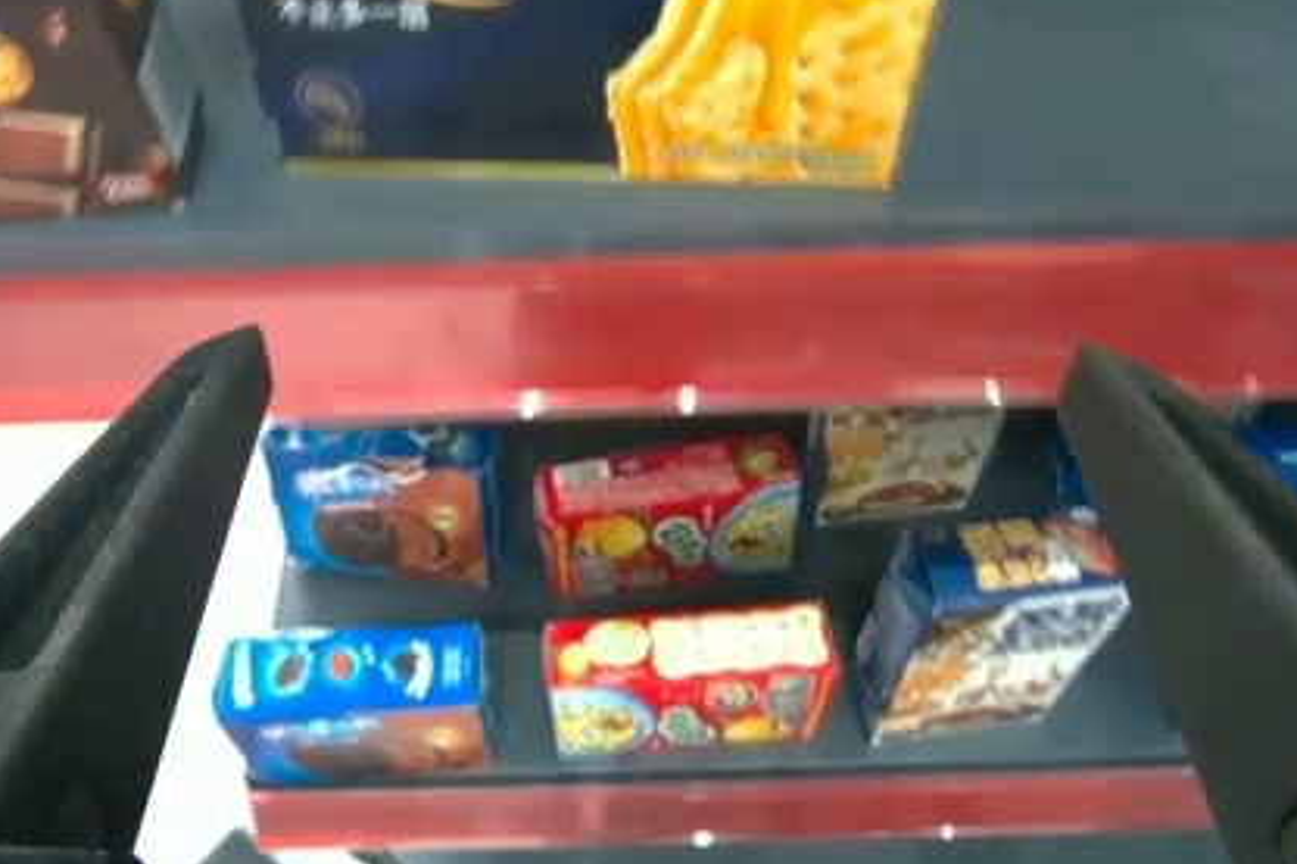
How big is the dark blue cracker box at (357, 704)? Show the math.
Real size ≈ 13.1 cm
Edge pixels: (216, 711), (481, 698)
Size in pixels = sqrt((481 - 216)^2 + (711 - 698)^2) = 265 px
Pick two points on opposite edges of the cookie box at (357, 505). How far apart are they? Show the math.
Real size ≈ 12.6 cm
Edge pixels: (279, 505), (494, 505)
Size in pixels = 494 - 279 = 215 px
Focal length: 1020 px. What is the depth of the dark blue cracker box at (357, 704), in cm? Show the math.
Depth = focal length * real size / size in pixels = 1020 * 13.1 / 265 = 50.4 cm
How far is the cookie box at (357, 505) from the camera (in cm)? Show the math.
Depth = focal length * real size / size in pixels = 1020 * 12.6 / 215 = 59.8 cm
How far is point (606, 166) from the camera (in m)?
0.259
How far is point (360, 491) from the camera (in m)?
0.580
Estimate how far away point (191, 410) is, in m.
0.107
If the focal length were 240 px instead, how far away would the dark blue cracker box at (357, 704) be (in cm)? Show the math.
Depth = focal length * real size / size in pixels = 240 * 13.1 / 265 = 11.9 cm
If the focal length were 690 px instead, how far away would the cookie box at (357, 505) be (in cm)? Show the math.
Depth = focal length * real size / size in pixels = 690 * 12.6 / 215 = 40.4 cm
